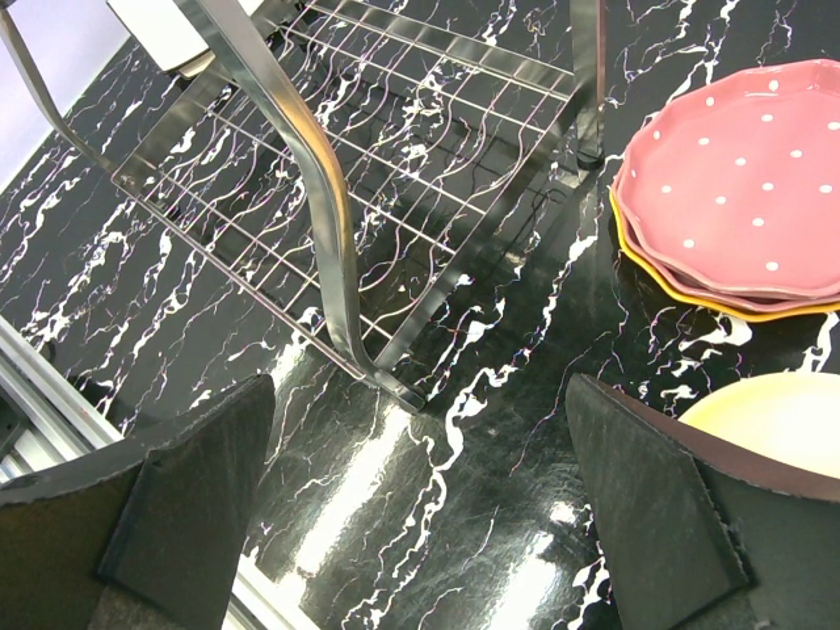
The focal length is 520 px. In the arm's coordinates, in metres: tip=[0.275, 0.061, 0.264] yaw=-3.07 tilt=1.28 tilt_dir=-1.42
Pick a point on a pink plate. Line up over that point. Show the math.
Pink plate: pixel (727, 196)
Spot straight below the gripper: (516, 476)
Offset right in the picture ≈ 0.166 m
Offset up in the picture ≈ 0.177 m
Picture right, in the arm's axes = (cos(yaw), sin(yaw)) = (cos(-3.07), sin(-3.07)) = (-0.997, -0.072)
Picture up, in the arm's axes = (-sin(yaw), cos(yaw)) = (0.072, -0.997)
Move = offset right × picture right + offset up × picture up = 0.166 × (-0.997, -0.072) + 0.177 × (0.072, -0.997) = (-0.153, -0.188) m
Goal = tip + move = (0.275, 0.061) + (-0.153, -0.188) = (0.122, -0.127) m
Distance to move = √((-0.153)² + (-0.188)²) = 0.242 m
Lined up to begin with (within 0.02 m)? 0.242 ≥ 0.02, so no
